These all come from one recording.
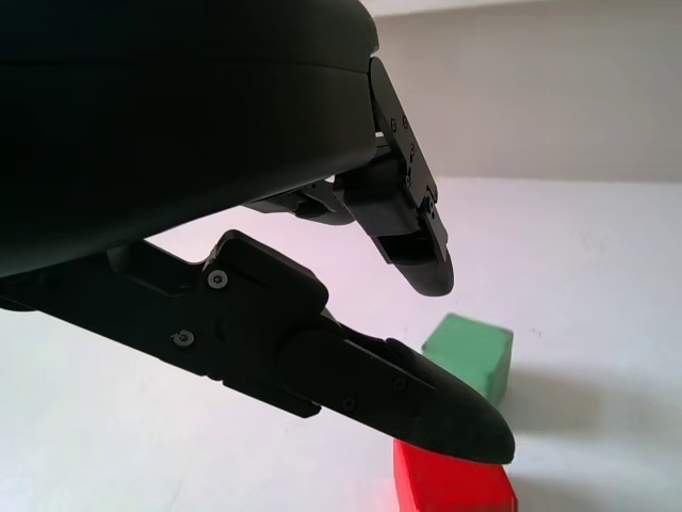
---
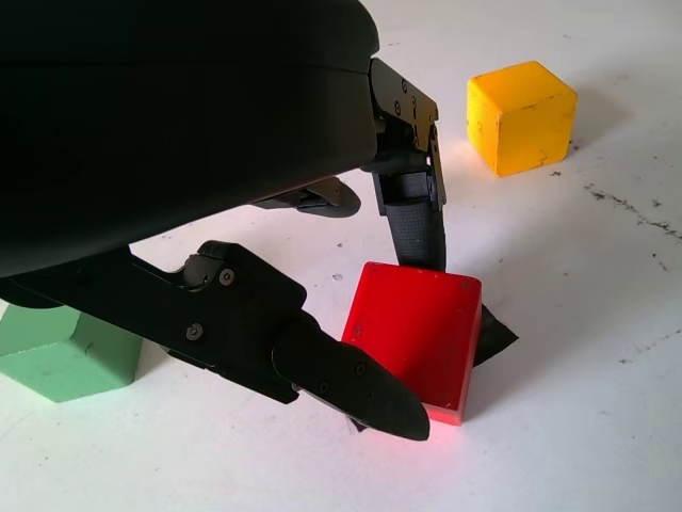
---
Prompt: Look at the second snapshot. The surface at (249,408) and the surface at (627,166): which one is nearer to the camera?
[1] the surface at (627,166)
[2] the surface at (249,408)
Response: 2

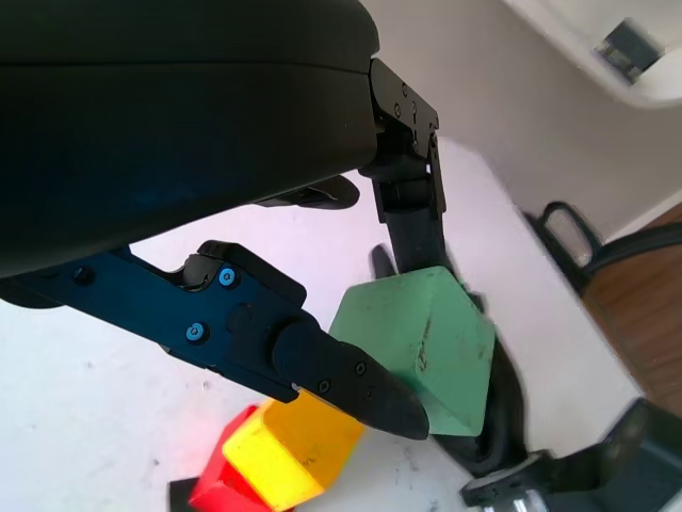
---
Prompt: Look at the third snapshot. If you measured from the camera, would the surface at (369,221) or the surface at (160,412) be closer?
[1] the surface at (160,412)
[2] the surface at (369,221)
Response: 1

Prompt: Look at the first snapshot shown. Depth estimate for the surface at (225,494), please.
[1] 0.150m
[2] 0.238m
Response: 2

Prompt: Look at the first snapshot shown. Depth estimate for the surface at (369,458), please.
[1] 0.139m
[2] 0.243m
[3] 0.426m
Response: 2

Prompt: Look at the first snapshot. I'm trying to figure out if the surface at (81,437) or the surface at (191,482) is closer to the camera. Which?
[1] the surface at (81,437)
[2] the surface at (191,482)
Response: 2

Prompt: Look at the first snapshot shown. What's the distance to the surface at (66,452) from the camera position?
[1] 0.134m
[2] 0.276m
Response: 2

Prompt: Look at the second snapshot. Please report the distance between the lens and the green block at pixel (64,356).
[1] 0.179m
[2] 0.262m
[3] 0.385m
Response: 1

